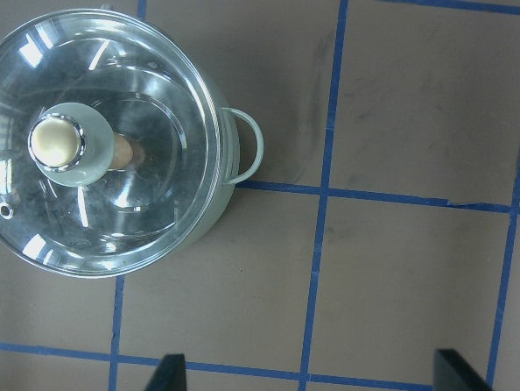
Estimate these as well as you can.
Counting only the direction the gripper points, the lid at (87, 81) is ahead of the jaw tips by 28.6 cm.
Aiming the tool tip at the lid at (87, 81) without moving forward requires 21.3 cm to the left and 17.0 cm up.
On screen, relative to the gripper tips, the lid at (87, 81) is higher.
